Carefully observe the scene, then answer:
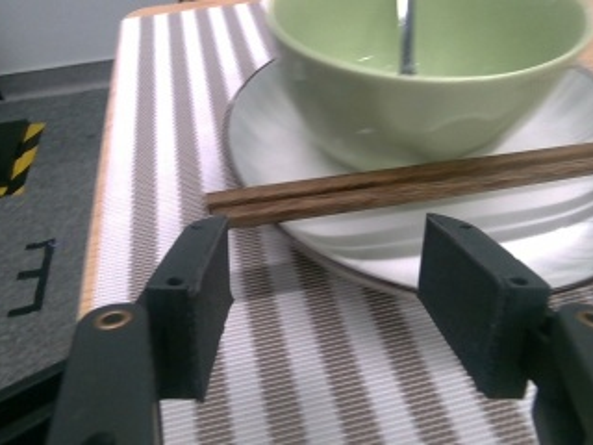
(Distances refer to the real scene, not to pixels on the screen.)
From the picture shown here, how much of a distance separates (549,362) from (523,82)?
0.09m

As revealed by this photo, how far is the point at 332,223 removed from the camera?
0.17 metres

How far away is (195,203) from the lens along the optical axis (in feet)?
0.63

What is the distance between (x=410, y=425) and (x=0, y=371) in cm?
89.4

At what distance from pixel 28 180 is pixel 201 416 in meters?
1.21

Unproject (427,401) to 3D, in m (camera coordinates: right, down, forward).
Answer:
(0.042, 0.058, 0.132)

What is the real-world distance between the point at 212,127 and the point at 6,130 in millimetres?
1320

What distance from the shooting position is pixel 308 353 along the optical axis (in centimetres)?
14.3

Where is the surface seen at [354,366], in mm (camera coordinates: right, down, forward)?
(20, 50, 140)

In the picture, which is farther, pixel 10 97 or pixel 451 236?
pixel 10 97

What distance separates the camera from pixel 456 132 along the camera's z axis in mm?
140

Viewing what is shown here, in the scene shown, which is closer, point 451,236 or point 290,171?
point 451,236

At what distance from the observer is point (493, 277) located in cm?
7.3

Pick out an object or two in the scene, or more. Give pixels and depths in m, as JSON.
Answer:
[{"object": "chopsticks", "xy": [447, 175], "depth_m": 0.151}]

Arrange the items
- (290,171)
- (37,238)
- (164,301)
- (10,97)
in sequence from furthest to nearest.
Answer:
(10,97), (37,238), (290,171), (164,301)

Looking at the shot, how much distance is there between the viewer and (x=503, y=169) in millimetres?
153

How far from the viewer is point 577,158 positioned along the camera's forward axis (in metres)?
0.15

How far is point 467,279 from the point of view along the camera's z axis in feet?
0.27
